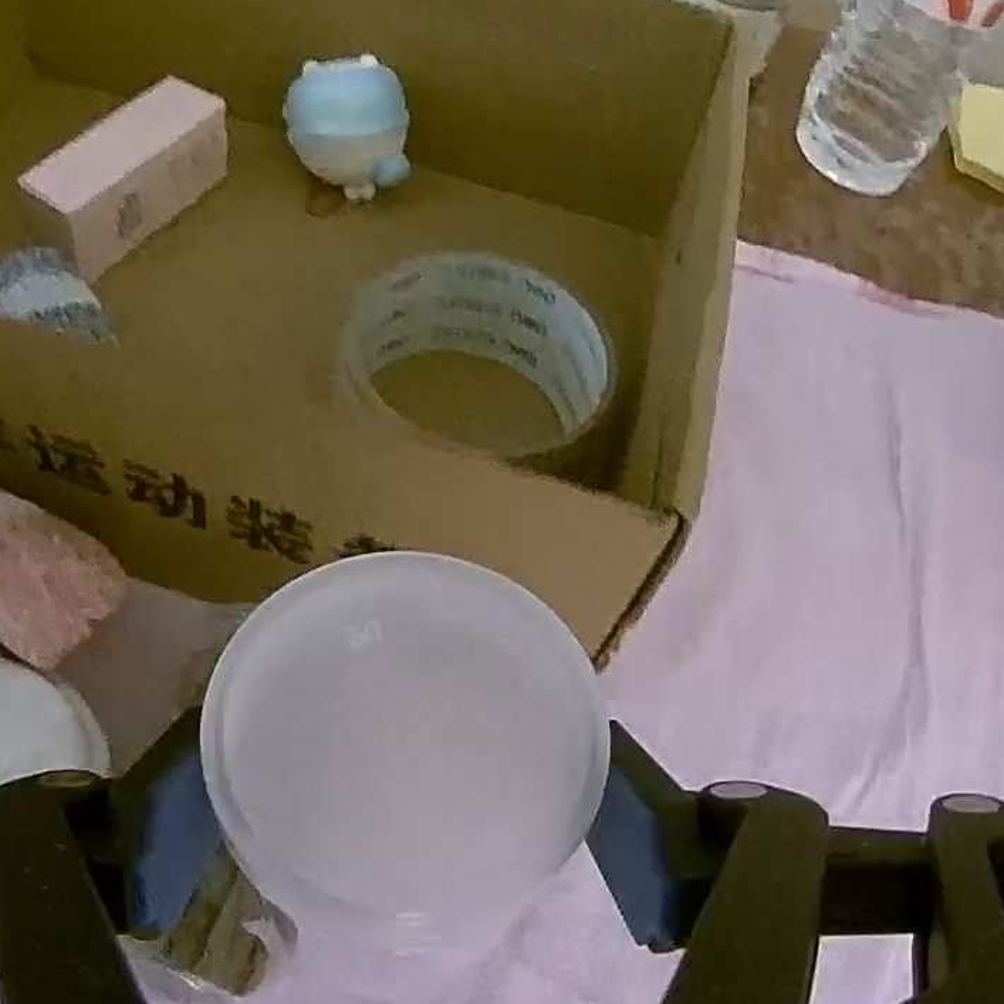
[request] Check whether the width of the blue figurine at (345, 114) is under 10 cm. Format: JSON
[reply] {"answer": true}
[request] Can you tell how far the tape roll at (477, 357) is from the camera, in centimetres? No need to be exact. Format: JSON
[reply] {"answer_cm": 36}
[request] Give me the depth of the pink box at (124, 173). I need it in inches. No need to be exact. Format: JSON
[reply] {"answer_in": 14}
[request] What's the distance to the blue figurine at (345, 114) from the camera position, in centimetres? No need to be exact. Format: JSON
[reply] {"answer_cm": 36}
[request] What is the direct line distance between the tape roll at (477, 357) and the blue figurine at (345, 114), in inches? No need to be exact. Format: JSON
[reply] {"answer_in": 4}
